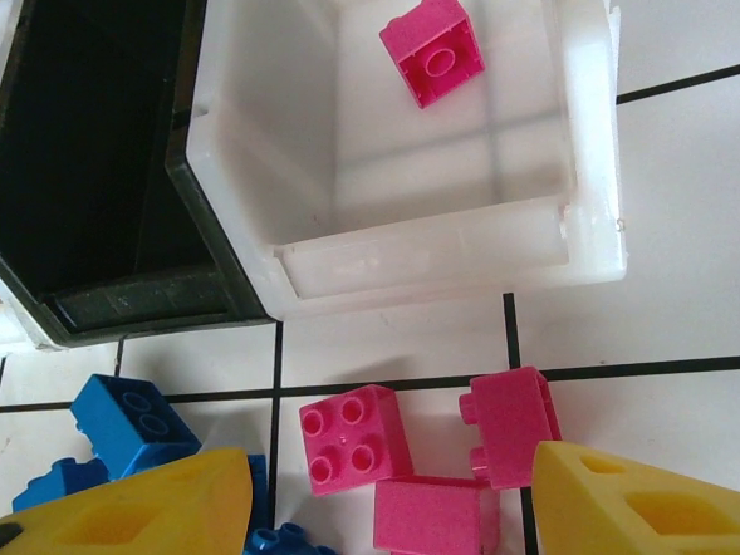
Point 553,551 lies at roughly 0.081 m from the camera.
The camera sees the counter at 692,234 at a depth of 0.160 m.
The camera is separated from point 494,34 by 0.213 m.
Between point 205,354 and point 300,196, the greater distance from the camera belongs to point 205,354.
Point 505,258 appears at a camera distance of 0.147 m.
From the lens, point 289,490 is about 0.194 m away.
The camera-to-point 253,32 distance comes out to 0.182 m.
